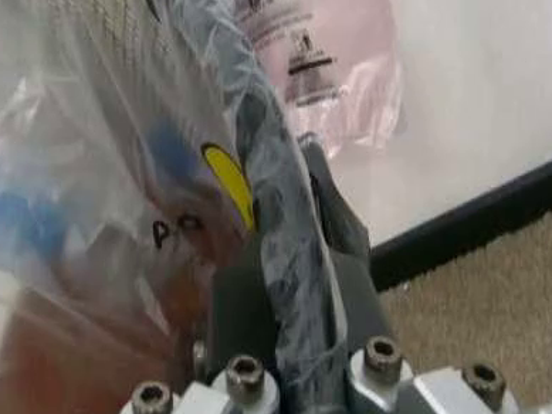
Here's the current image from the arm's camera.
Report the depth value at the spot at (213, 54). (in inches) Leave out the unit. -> 4.0
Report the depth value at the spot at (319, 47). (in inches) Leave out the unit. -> 13.9
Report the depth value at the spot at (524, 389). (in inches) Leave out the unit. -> 16.5
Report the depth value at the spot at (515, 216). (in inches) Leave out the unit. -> 19.8
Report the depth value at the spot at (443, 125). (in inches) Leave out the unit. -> 17.8
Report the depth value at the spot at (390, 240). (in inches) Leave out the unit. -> 20.3
